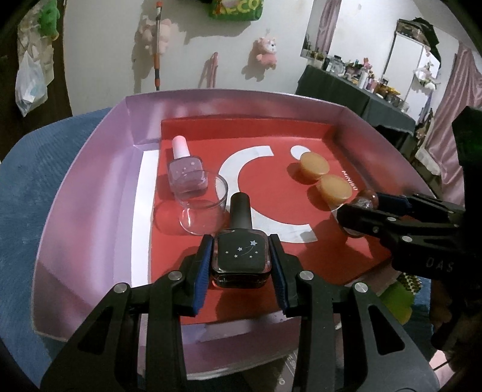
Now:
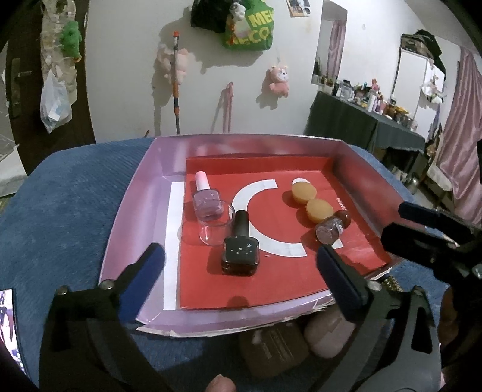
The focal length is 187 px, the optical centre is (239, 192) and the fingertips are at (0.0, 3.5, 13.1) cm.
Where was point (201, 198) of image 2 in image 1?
[179, 169]
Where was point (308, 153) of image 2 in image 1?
[307, 118]
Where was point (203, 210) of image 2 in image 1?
[181, 184]
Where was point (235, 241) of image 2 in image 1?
[232, 238]
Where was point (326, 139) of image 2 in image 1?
[328, 103]
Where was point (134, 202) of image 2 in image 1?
[96, 177]
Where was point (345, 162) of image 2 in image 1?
[349, 130]
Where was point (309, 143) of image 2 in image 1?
[309, 106]
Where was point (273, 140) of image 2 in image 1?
[268, 100]
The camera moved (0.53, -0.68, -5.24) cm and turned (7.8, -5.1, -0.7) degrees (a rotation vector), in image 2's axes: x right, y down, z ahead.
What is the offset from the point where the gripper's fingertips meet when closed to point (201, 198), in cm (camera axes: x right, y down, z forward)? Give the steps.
In image 1: (179, 169)
Lens distortion: small
With the camera's turn undone = (179, 169) rotated by (-7.8, 5.1, 0.7) degrees = (197, 194)
Disparity in x = 197 - 201 = -4 px, too small to triangulate
Depth by eye ≈ 22.0 cm
Right of the camera = (x - centre x) * depth / focal length = (201 - 239) * 22.0 / 187 = -4.5 cm
Down from the camera = (y - centre y) * depth / focal length = (198 - 192) * 22.0 / 187 = 0.7 cm
Offset = (right, down, depth) - fingertips = (-4.5, 0.7, 22.0) - (0.0, 3.5, 13.1) = (-4.5, -2.8, 8.9) cm
Between the fingers? no
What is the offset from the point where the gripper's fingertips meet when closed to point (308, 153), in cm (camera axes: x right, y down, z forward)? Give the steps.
In image 1: (307, 118)
Lens distortion: too large to triangulate
Depth by eye ≈ 30.1 cm
Right of the camera ≈ 11.9 cm
Down from the camera ≈ -6.7 cm
Offset = (right, down, depth) - fingertips = (11.9, -6.7, 30.1) - (0.0, 3.5, 13.1) = (11.9, -10.2, 17.0) cm
Between the fingers? no
